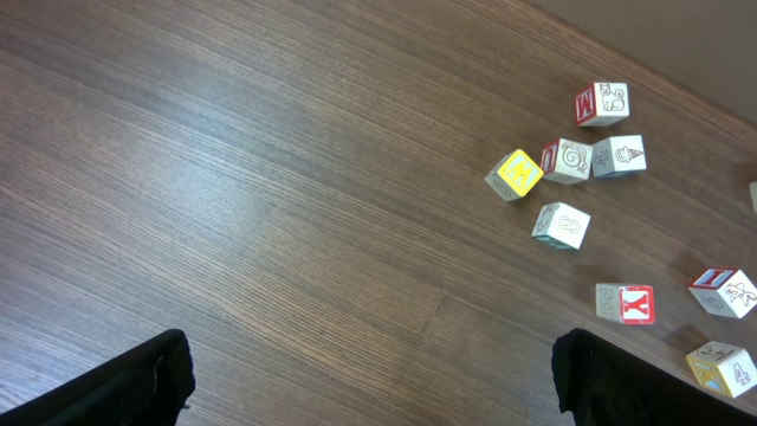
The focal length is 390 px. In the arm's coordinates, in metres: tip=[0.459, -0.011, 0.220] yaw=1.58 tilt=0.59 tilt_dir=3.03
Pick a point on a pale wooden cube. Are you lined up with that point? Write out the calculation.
Pale wooden cube: at (724, 290)
Spot straight below the gripper: (354, 289)
Offset right in the picture ≈ 0.307 m
Offset up in the picture ≈ 0.002 m
Picture right, in the arm's axes = (cos(yaw), sin(yaw)) = (cos(1.58), sin(1.58)) = (-0.009, 1.000)
Picture up, in the arm's axes = (-sin(yaw), cos(yaw)) = (-1.000, -0.009)
Move = offset right · picture right + offset up · picture up = 0.307 · (-0.009, 1.000) + 0.002 · (-1.000, -0.009) = (-0.005, 0.307) m
Target = tip + move = (0.459, -0.011) + (-0.005, 0.307) = (0.454, 0.296) m
Length of the move = √((-0.005)² + 0.307²) = 0.307 m
Lined up (within 0.02 m)? 0.307 ≥ 0.02, so no
